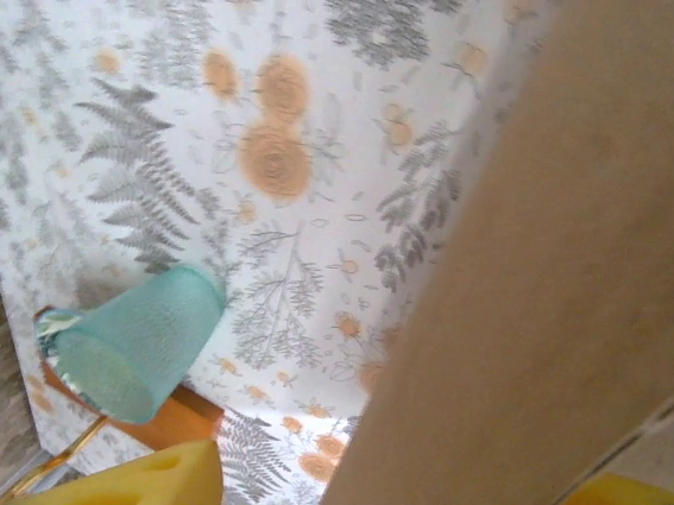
**Question:** from the fingertips, is the teal cup under 40 cm away
(yes/no)
**Answer:** yes

